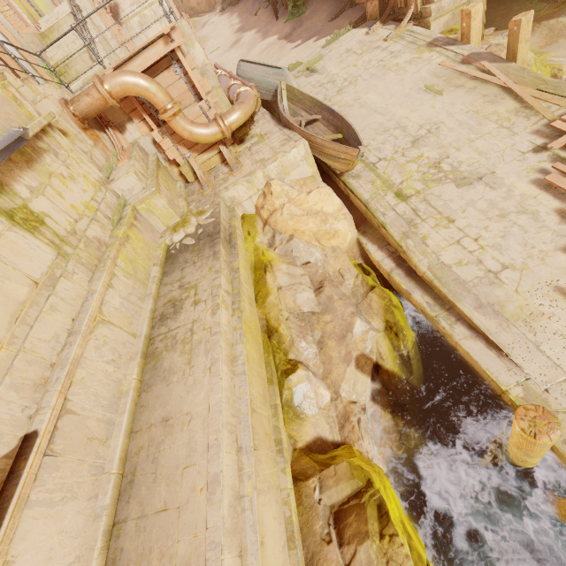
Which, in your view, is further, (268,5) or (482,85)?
(268,5)

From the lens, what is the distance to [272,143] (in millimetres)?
8586

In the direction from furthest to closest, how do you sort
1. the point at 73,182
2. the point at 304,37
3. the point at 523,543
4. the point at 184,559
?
the point at 304,37 > the point at 73,182 > the point at 523,543 > the point at 184,559

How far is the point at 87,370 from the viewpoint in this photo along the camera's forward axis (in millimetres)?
4223

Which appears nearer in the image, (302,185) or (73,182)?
(73,182)

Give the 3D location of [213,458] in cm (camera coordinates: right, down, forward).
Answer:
(-87, 219, 353)

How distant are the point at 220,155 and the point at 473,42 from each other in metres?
8.89

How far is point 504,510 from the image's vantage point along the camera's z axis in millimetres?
4742

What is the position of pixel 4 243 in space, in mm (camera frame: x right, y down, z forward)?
(-4012, -568, 4082)

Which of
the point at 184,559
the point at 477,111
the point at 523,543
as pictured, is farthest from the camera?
the point at 477,111

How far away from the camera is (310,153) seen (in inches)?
314

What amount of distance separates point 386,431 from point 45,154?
842 centimetres

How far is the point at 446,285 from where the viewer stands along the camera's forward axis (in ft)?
19.5

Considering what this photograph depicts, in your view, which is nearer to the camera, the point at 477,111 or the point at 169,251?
the point at 169,251

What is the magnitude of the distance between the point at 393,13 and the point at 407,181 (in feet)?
30.7

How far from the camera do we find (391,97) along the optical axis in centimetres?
938

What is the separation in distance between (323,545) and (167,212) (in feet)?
24.1

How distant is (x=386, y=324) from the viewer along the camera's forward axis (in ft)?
21.2

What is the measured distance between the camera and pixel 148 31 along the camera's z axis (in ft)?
70.2

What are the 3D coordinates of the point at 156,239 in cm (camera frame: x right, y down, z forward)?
(-328, -113, 731)

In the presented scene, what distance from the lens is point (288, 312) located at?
249 inches

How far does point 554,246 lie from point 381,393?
4.45 meters

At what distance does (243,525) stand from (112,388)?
2.78 meters
